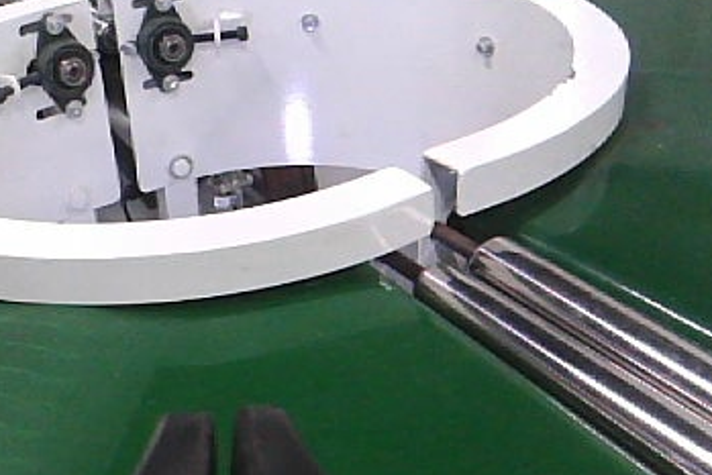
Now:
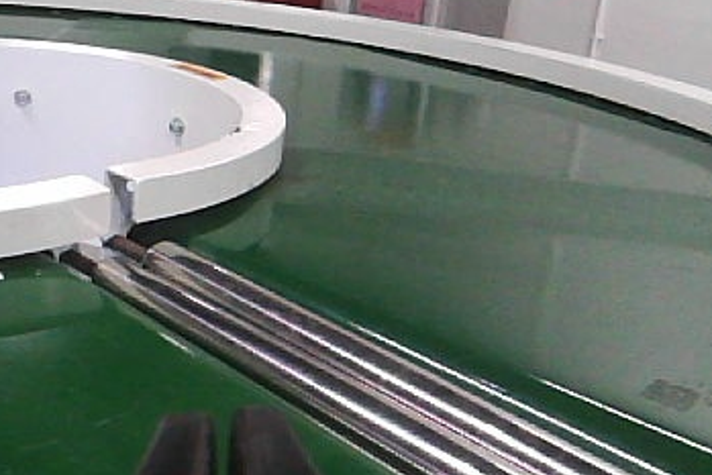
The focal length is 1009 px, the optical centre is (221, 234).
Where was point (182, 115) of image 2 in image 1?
[492, 33]
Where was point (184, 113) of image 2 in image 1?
[494, 31]
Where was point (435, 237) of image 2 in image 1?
out of view
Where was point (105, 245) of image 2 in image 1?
[425, 239]
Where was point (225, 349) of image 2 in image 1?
[590, 406]
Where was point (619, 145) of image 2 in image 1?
out of view
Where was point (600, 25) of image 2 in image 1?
out of view
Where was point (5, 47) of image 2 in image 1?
out of view
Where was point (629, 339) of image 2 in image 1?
out of view
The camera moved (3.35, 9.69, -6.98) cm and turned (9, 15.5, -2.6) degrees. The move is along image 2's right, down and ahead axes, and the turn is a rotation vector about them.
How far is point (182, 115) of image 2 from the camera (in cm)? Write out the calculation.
Same point in image 1: (492, 33)
Lens distortion: small
Without the rotation = (492, 33) rotated by (-9, -15.5, 2.6) degrees = (215, 205)
Parallax in y = 205 − 115 = 90 px
Pixels from centre = 205 − 234 = -29 px
Depth = (focal length × move down − pixels from centre × move ahead) ÷ parallax = (1009 × 9.69 − (-29) × (-6.98)) ÷ 90 = (9777.21 − 202.42) ÷ 90 = 9574.79 ÷ 90 = 106.4 cm
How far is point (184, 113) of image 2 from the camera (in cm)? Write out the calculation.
Same point in image 1: (494, 31)
Lens distortion: small
Without the rotation = (494, 31) rotated by (-9, -15.5, 2.6) degrees = (217, 203)
Parallax in y = 203 − 113 = 90 px
Pixels from centre = 203 − 234 = -31 px
Depth = (focal length × move down − pixels from centre × move ahead) ÷ parallax = (1009 × 9.69 − (-31) × (-6.98)) ÷ 90 = (9777.21 − 216.38) ÷ 90 = 9560.83 ÷ 90 = 106.2 cm
